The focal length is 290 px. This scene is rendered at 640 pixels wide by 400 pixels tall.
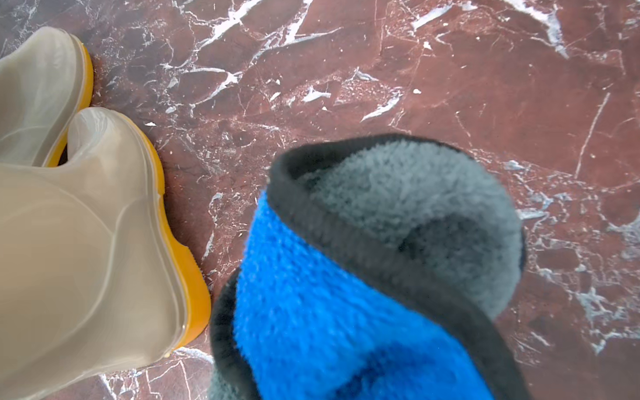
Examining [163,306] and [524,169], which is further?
[524,169]

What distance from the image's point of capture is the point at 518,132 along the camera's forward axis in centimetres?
22.6

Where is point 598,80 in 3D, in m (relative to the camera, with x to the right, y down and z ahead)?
(0.188, -0.076, 0.225)

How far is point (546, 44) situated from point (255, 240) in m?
0.271

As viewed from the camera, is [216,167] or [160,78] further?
[160,78]

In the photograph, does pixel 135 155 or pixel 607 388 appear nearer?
pixel 607 388

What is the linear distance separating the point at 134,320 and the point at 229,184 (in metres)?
0.126

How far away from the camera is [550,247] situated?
0.203 m

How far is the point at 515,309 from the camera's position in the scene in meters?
0.197

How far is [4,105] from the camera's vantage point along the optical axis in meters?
0.270

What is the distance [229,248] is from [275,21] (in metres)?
0.218

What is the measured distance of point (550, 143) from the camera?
0.220m

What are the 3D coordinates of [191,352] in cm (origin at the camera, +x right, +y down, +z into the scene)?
(-10.6, 11.7, 23.0)

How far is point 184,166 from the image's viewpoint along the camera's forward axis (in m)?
0.281

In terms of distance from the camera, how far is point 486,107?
0.235 metres

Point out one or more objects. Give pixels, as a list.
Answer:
- grey cloth (400,204)

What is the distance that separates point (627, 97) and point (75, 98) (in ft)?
1.630

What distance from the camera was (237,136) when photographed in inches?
10.86
